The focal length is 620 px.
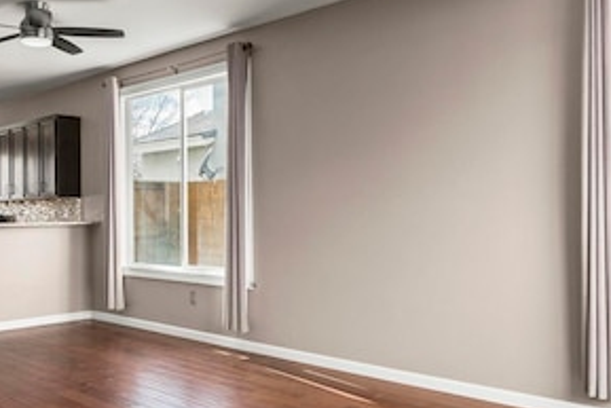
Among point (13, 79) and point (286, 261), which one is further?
point (13, 79)

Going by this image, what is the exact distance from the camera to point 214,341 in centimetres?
564

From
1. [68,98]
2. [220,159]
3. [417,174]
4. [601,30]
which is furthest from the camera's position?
[68,98]

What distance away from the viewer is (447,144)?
4.31 m

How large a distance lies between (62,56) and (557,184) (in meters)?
4.66

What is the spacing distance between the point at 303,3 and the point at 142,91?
2342mm

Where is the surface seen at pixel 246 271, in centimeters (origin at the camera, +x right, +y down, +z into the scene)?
(-53, 58, 526)

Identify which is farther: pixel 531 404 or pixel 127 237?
pixel 127 237

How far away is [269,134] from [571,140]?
2.37 meters

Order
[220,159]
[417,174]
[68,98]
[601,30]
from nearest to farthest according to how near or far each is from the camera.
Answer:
[601,30] < [417,174] < [220,159] < [68,98]

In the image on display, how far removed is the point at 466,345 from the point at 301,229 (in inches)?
61.7

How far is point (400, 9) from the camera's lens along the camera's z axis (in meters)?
4.56

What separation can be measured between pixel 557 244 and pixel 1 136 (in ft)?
22.6

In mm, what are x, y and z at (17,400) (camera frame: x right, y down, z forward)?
(-1865, 1273, 3778)

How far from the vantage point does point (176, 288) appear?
6.06 metres

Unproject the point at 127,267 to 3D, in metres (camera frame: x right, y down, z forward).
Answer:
(-1.94, 0.69, 6.52)

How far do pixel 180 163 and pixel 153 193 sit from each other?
0.53 metres

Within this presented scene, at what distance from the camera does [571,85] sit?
3.85 metres

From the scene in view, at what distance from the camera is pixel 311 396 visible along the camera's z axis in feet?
13.5

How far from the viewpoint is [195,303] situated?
588cm

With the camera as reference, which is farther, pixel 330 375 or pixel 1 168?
pixel 1 168

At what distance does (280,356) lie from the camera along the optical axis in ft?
16.9

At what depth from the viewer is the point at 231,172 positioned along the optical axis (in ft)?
17.6
